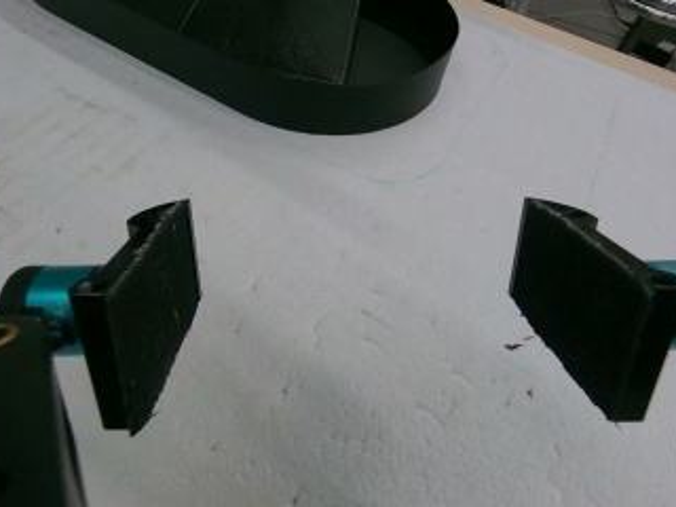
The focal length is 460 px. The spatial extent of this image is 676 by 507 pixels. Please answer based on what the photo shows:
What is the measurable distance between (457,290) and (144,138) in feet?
0.52

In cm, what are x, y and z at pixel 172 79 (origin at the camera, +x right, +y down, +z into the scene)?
(-9.0, -9.4, 24.4)

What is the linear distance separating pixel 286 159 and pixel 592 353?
0.16 m

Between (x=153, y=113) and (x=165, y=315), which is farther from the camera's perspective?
(x=153, y=113)

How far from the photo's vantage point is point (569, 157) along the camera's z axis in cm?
25.0

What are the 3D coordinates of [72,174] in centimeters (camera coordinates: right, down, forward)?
(-11.6, -3.5, 19.5)

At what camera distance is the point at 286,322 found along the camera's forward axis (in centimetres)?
16.8

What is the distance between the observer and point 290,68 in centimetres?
24.8

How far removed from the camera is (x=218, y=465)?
0.448 ft

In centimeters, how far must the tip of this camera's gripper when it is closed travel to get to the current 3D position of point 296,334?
6.1

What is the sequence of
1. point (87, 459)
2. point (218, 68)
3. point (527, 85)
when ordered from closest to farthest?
point (87, 459) → point (218, 68) → point (527, 85)

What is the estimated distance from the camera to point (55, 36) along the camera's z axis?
0.25m

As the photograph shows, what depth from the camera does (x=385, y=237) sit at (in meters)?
0.20

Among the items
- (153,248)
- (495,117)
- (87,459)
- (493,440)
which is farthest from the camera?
(495,117)

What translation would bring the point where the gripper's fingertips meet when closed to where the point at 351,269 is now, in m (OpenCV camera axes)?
(0.001, 0.000, 0.074)

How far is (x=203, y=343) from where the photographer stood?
0.16 metres

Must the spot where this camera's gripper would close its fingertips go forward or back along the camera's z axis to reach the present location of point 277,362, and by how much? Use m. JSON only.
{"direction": "forward", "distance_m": 0.046}

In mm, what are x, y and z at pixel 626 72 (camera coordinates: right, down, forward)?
(196, -123, 319)

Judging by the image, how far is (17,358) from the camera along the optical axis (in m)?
0.06

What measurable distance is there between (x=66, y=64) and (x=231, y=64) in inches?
3.92

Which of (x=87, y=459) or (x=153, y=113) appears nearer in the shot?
(x=87, y=459)

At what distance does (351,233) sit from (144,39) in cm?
15.4

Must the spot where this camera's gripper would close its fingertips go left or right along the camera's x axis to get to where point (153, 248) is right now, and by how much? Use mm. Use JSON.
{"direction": "left", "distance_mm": 39}

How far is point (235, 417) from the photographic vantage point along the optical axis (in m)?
0.15

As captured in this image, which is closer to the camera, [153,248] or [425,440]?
[153,248]

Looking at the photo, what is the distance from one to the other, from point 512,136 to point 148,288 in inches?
8.91
